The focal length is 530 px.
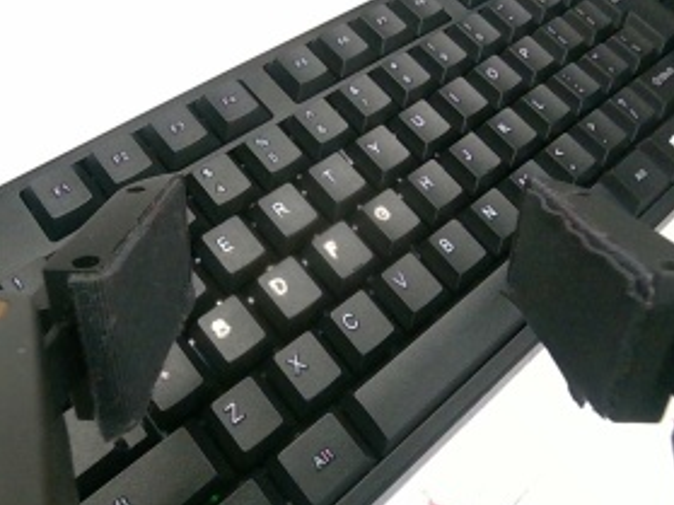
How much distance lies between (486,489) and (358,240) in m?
0.077

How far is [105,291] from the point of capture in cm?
7.1

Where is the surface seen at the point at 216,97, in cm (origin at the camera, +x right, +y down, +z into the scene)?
(-3.8, -4.8, 16.2)

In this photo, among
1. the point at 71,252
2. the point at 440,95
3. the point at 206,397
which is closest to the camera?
the point at 71,252

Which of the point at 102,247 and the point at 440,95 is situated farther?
the point at 440,95

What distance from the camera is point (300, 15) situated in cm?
21.7

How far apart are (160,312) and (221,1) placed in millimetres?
167

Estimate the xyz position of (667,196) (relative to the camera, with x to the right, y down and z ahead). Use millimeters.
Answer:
(112, -19, 182)

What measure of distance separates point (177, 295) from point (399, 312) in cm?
6.5

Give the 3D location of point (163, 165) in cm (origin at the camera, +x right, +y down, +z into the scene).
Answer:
(-5.2, -2.6, 15.4)

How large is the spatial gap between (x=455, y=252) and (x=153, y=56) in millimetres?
132

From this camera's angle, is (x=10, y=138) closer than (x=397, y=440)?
No

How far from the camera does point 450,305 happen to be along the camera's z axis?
150mm

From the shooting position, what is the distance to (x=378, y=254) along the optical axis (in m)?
0.152

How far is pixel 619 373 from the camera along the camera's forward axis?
0.078m

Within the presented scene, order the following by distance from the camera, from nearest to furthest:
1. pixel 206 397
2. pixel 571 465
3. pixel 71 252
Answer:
pixel 71 252, pixel 206 397, pixel 571 465

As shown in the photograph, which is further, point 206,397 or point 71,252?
point 206,397

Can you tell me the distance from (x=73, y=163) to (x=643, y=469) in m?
0.187

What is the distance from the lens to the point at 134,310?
0.080m

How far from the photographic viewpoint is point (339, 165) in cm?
15.8

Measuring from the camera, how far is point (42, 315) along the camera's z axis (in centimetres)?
7.2

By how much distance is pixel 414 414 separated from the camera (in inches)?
5.21

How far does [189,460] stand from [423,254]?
0.274 ft
